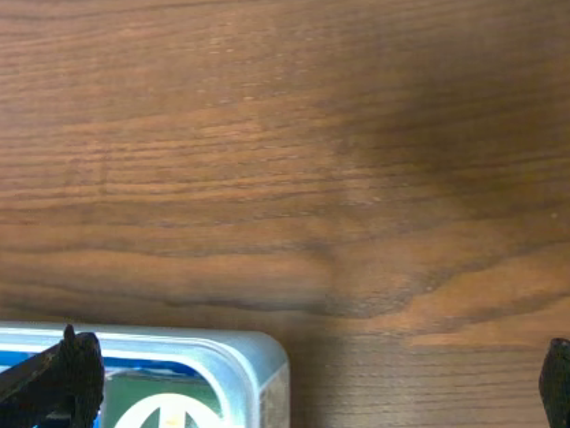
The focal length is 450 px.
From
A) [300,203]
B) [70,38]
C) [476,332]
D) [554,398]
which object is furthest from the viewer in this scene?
[70,38]

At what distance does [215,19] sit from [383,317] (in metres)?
0.197

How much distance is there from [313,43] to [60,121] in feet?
0.533

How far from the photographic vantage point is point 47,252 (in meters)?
0.272

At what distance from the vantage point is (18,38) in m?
0.300

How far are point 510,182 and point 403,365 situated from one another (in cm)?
10.6

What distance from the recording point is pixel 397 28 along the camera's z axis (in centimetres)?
23.9

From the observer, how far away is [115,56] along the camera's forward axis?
0.920ft

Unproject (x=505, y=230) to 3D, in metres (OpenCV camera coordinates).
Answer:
(0.109, 0.008, 0.211)

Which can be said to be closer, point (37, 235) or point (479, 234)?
point (479, 234)

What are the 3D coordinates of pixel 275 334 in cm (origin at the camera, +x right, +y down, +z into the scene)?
(-0.4, 6.2, 23.2)

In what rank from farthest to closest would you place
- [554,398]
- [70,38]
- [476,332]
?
1. [70,38]
2. [476,332]
3. [554,398]

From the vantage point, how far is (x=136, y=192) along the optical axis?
26.3 centimetres

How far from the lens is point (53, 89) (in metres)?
0.288

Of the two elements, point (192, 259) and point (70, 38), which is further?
point (70, 38)

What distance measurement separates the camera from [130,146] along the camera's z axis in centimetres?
26.8

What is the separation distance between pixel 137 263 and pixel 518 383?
20.7cm

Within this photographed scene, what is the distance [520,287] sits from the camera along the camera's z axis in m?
0.205

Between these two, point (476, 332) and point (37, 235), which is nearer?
point (476, 332)

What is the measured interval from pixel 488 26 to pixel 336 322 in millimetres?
175

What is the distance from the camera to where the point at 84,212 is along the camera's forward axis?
0.270 metres

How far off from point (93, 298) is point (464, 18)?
0.845ft

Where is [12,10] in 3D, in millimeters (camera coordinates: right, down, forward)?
(-179, -135, 305)
